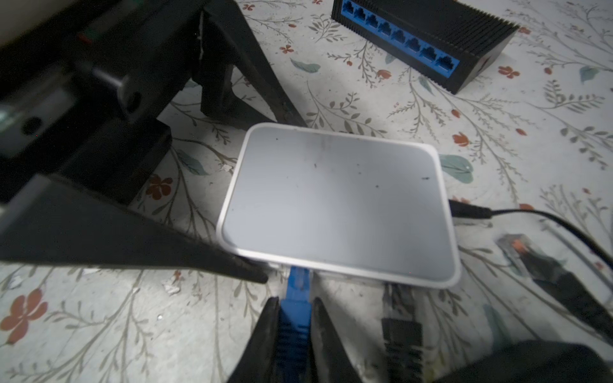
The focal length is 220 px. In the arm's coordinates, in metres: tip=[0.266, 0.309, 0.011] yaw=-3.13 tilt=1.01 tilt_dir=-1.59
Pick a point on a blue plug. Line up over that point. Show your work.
Blue plug: at (297, 299)
Where the gripper would land: (293, 309)
Offset right in the image: about 0.001 m
Offset up in the image: about 0.003 m
Image right, in the arm's axes = (cos(yaw), sin(yaw)) = (cos(-3.13), sin(-3.13)) = (-1.000, -0.012)
Image up, in the arm's axes = (-sin(yaw), cos(yaw)) = (0.012, -1.000)
Move = offset right * image right + offset up * image up = 0.001 * (-1.000, -0.012) + 0.003 * (0.012, -1.000) = (-0.001, -0.003) m
Target = tip + move = (0.266, 0.309) + (-0.001, -0.003) = (0.265, 0.306) m
Length of the move = sqrt((-0.001)^2 + (-0.003)^2) = 0.003 m
Already lined up (within 0.02 m)? 0.003 < 0.02, so yes
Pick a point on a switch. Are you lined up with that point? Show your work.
Switch: at (338, 202)
Where the gripper would land: (293, 309)
Offset right in the image: about 0.019 m
Offset up in the image: about 0.040 m
Image right, in the arm's axes = (cos(yaw), sin(yaw)) = (cos(-3.13), sin(-3.13)) = (-1.000, -0.012)
Image up, in the arm's axes = (-sin(yaw), cos(yaw)) = (0.012, -1.000)
Move = offset right * image right + offset up * image up = 0.019 * (-1.000, -0.012) + 0.040 * (0.012, -1.000) = (-0.019, -0.040) m
Target = tip + move = (0.266, 0.309) + (-0.019, -0.040) = (0.247, 0.269) m
Length of the move = sqrt((-0.019)^2 + (-0.040)^2) = 0.044 m
Lined up (within 0.02 m)? 0.044 >= 0.02, so no
